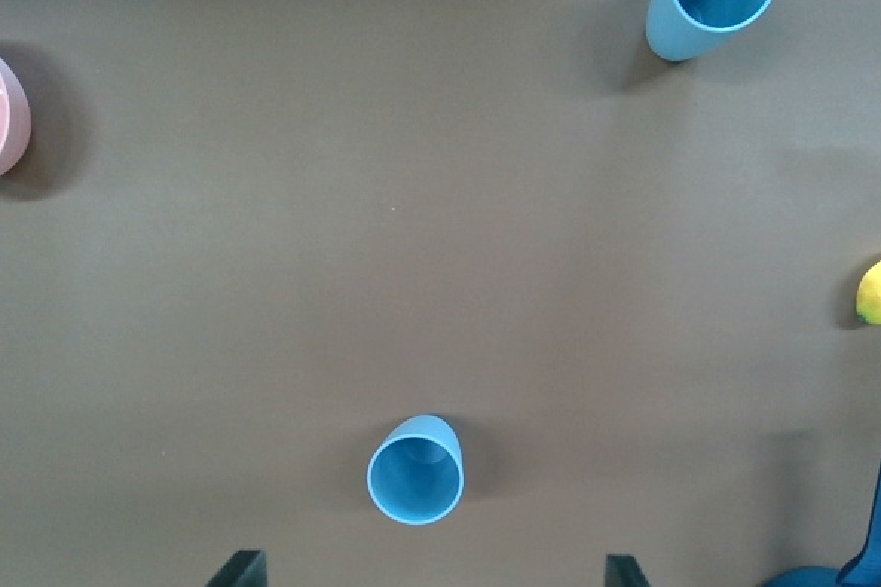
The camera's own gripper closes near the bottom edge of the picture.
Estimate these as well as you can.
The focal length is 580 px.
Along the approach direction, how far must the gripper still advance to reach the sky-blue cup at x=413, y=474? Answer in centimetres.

The fingertips would come level with the sky-blue cup at x=413, y=474 after a forward move of 37.2 centimetres.

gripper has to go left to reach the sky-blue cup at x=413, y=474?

Yes.

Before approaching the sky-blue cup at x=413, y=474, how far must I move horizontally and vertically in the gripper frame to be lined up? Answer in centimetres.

The in-plane displacement from the gripper axis to the sky-blue cup at x=413, y=474 amounts to 4.7 centimetres left and 9.3 centimetres down.

